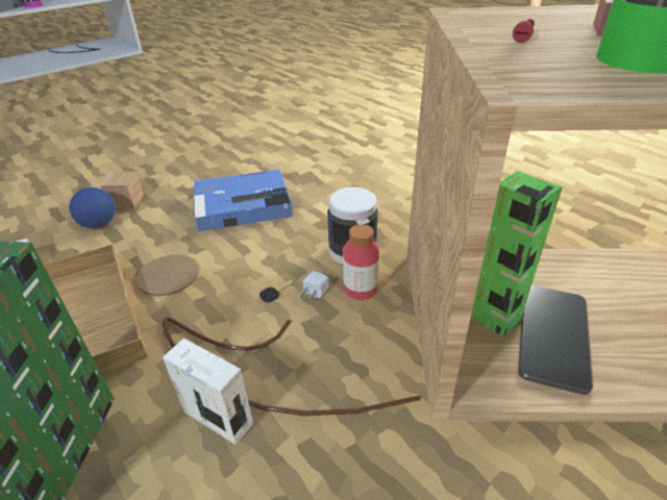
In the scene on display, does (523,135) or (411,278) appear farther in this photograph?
(523,135)

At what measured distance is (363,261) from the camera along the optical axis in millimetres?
587

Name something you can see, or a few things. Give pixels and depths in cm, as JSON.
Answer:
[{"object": "phone", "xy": [556, 341], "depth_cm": 53.4}, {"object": "box", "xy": [210, 390], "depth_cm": 42.7}, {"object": "key", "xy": [273, 292], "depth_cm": 63.9}]

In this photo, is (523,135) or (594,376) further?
(523,135)

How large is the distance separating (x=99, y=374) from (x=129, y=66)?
1253 millimetres

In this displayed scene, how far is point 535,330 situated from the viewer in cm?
54.6

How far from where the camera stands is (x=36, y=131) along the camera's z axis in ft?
3.559

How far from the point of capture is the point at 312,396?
0.513m

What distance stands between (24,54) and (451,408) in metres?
1.757

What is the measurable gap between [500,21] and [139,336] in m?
0.502

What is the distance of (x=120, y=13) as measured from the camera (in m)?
1.546

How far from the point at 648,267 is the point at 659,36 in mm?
430

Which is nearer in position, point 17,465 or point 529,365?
point 17,465

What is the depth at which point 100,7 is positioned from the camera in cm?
215.1

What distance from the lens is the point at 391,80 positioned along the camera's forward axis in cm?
129.2

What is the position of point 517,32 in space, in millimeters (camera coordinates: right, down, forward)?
(148, -175, 382)

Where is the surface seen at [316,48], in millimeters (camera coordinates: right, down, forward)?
(-56, -662, 1553)

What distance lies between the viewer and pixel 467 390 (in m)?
0.496
